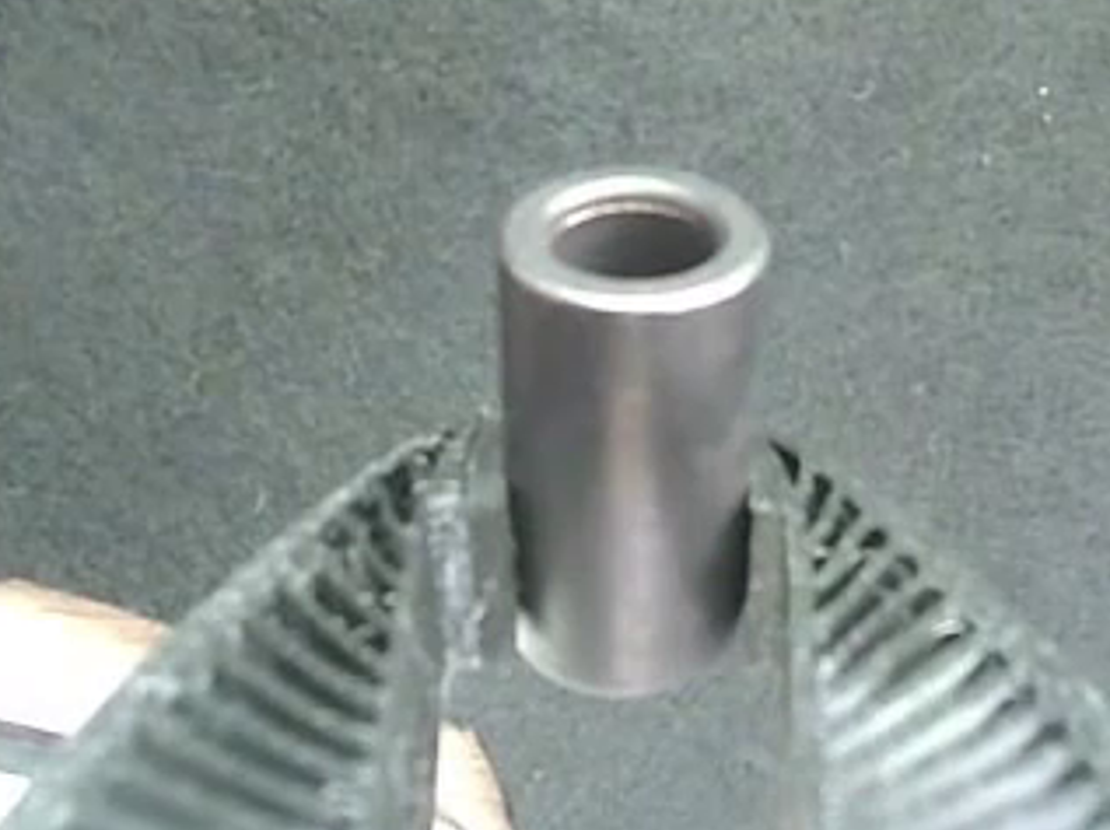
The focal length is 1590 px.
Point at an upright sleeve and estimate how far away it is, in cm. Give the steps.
Location: (635, 404)
Endpoints: (635, 169), (635, 695)
Span in the image = 695 - 169 = 526 px
Real span ≈ 4.1 cm
Distance = focal length · real span / span in the image = 1590 · 4.1 / 526 = 12.4 cm
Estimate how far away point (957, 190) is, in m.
0.236
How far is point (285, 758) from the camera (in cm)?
9.3
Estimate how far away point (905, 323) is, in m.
0.235
